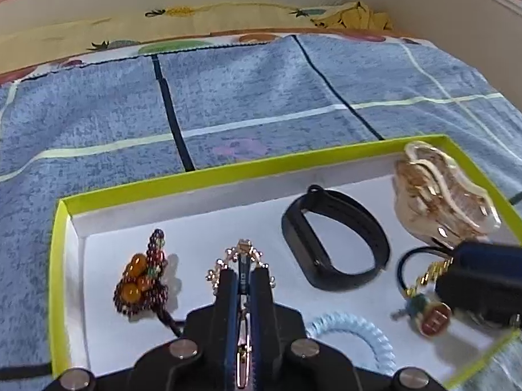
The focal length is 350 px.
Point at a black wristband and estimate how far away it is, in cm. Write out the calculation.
Position in the image: (330, 204)
Edges: (296, 199), (370, 280)
Apparent size = sqrt((370 - 296)**2 + (280 - 199)**2) = 110 px
Physical size ~ 6.2 cm
Depth = focal length * physical size / apparent size = 350 * 6.2 / 110 = 19.7 cm
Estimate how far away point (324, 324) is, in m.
0.16
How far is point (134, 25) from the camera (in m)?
1.06
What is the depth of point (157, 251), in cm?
16.0
